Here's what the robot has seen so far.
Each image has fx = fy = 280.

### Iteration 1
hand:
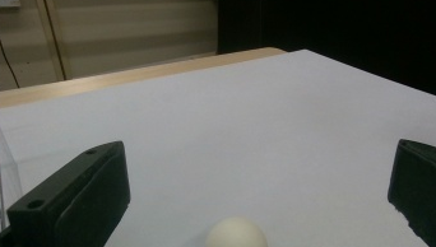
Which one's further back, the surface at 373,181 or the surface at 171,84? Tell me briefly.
It's the surface at 171,84.
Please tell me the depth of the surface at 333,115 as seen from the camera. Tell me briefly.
Depth: 14.9 inches.

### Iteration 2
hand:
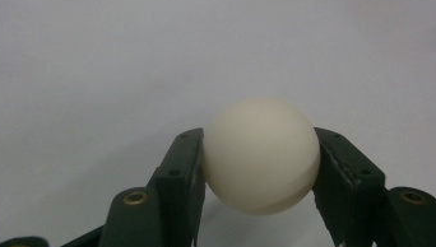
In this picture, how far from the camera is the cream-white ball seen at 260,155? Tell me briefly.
It's about 2.6 inches away.
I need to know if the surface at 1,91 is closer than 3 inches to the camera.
no
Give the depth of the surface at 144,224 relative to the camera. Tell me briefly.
I'd estimate 2.3 inches.

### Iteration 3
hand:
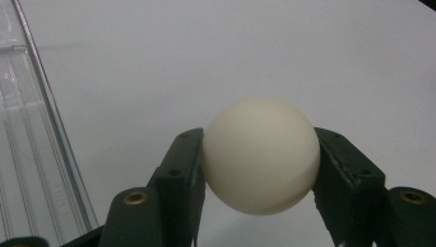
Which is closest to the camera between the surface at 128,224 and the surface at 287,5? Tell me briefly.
Closer: the surface at 128,224
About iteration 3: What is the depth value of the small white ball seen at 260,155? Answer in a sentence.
The camera is 2.6 inches from the small white ball seen at 260,155.
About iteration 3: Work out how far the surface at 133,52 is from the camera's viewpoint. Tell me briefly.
I'd say 9.8 inches.
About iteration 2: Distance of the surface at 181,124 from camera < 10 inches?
yes
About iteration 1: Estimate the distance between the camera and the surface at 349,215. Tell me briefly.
I'd estimate 8.9 inches.
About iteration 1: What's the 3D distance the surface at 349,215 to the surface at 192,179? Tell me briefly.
Around 5.6 inches.
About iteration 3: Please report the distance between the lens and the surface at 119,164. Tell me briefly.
Roughly 7.1 inches from the viewpoint.
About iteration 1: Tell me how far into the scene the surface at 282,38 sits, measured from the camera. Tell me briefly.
I'd say 51.9 inches.
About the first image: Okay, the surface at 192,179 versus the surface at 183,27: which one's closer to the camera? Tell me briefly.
Pretty sure it's the surface at 192,179.
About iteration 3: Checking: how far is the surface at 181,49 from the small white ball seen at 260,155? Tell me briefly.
Best guess: 8.6 inches.
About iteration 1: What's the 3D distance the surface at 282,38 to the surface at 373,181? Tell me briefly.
Estimated: 45.7 inches.
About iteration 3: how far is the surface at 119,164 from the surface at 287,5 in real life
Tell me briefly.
It's about 11.7 inches.
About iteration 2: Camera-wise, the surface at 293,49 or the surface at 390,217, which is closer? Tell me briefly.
I'd say the surface at 390,217.
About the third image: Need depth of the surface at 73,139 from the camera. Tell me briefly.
Estimated at 7.3 inches.
